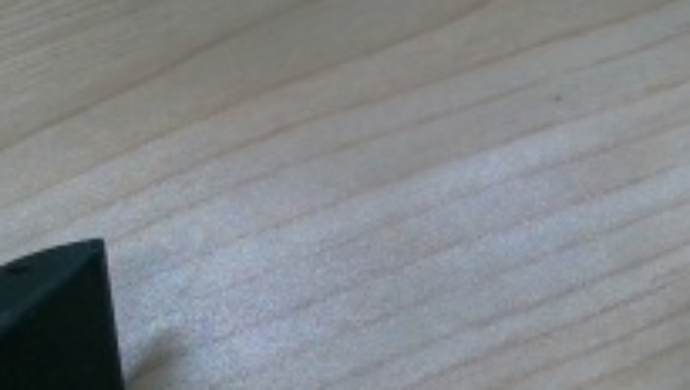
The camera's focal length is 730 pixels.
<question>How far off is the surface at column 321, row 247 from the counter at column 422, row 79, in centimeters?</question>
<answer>3.3</answer>
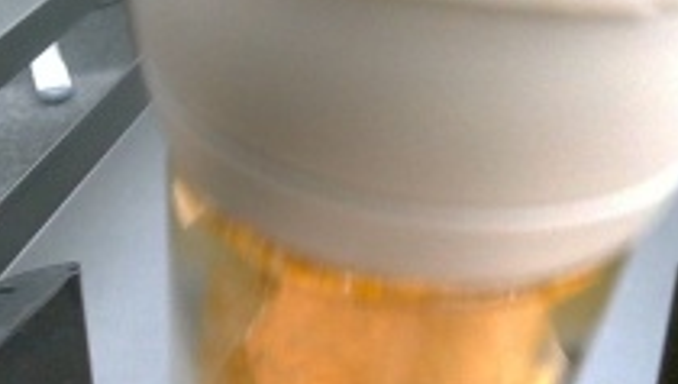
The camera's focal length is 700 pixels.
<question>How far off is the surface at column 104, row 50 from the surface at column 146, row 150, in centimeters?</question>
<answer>138.5</answer>
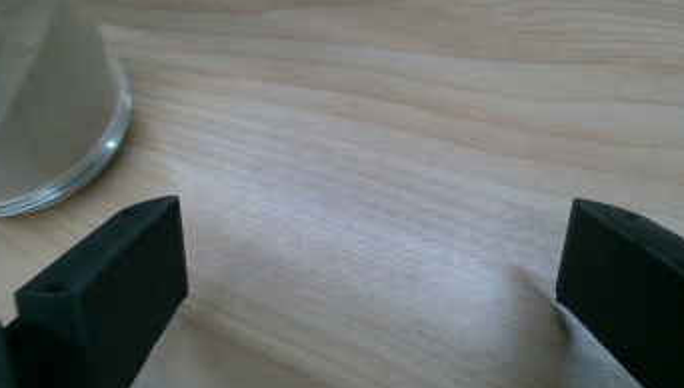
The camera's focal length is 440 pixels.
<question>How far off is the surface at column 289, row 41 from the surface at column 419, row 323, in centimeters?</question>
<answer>8.5</answer>
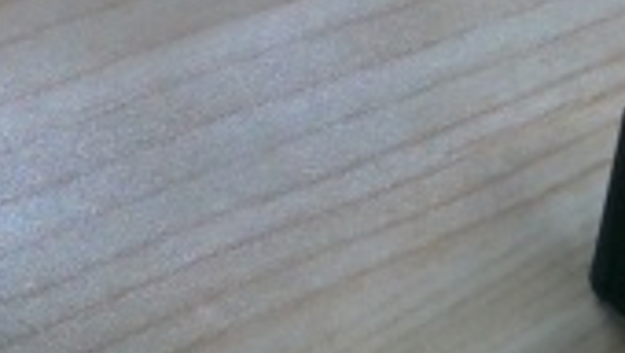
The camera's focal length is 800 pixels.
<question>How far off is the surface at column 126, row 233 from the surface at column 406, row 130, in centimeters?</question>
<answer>3.7</answer>
